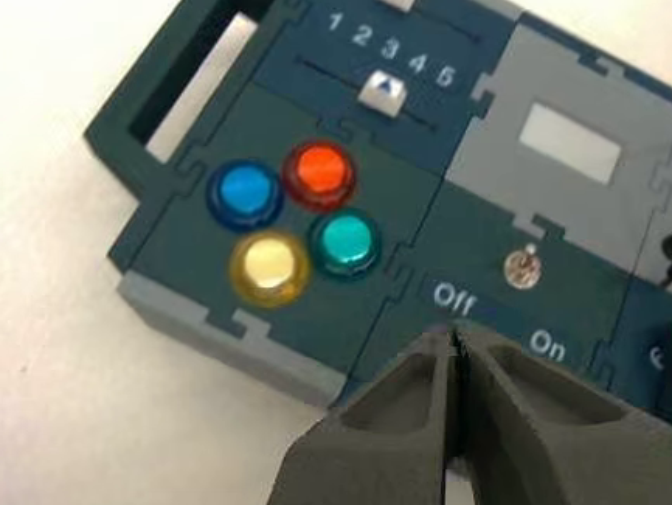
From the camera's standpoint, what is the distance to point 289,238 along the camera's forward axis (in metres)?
0.290

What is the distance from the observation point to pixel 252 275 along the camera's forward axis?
27.8 cm

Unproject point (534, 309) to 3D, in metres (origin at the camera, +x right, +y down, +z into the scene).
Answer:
(0.089, 0.026, 0.294)

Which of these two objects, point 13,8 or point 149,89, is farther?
point 13,8

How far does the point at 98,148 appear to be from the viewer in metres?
0.297

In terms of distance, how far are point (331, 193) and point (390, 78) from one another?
0.061m

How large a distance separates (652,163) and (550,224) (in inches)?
2.66

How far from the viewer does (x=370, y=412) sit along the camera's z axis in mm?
95

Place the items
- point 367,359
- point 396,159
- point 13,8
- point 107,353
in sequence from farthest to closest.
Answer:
point 13,8
point 107,353
point 396,159
point 367,359

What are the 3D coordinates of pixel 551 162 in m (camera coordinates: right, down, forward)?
(0.104, -0.044, 0.316)

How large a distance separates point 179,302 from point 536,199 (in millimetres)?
166

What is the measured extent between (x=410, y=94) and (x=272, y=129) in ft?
0.224

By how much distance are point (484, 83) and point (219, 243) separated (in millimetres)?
149

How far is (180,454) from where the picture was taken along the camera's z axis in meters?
0.343

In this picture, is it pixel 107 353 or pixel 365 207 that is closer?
pixel 365 207

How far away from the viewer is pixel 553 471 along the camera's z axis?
0.074m

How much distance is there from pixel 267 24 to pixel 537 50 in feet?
0.444

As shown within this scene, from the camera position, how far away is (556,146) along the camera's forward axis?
319 mm

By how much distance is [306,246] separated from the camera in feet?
0.954

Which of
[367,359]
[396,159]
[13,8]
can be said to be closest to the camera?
[367,359]

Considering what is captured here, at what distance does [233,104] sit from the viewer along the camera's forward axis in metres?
0.307

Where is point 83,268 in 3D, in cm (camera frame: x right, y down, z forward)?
(-13.0, 0.8, 36.5)

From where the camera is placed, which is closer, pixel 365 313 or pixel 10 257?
pixel 365 313
